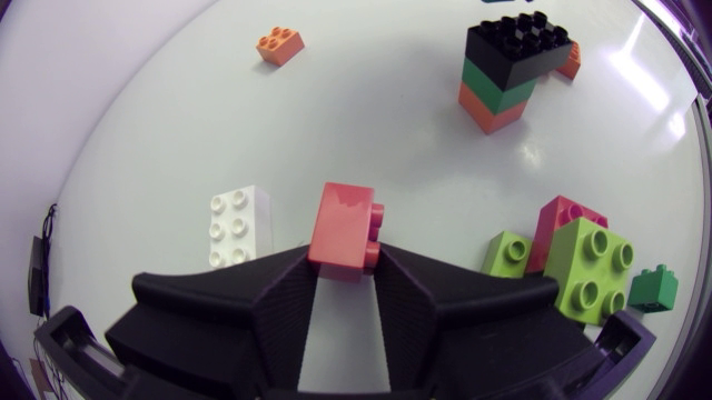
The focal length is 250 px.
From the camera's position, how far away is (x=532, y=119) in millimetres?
127

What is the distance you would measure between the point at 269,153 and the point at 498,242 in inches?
5.69

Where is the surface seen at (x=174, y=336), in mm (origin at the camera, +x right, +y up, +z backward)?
(-33, -30, -34)

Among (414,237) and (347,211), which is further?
(414,237)

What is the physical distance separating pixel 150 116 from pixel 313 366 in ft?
1.08

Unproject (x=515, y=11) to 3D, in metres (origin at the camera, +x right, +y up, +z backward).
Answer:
(0.182, 0.180, -0.176)

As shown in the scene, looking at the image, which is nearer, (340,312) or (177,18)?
(340,312)

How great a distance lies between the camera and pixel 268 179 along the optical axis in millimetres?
156

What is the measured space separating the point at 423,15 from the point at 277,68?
0.483ft

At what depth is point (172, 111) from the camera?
0.23 metres

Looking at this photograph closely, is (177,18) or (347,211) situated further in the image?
(177,18)

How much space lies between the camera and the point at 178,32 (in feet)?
1.26

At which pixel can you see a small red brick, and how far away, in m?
(347, 226), 0.097 m

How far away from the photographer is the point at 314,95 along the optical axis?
0.18m

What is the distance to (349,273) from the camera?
99 millimetres

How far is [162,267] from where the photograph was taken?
5.91 inches

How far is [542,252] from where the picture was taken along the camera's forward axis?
7.4 centimetres

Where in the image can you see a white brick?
[238, 227]

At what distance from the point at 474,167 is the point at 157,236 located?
0.772 ft
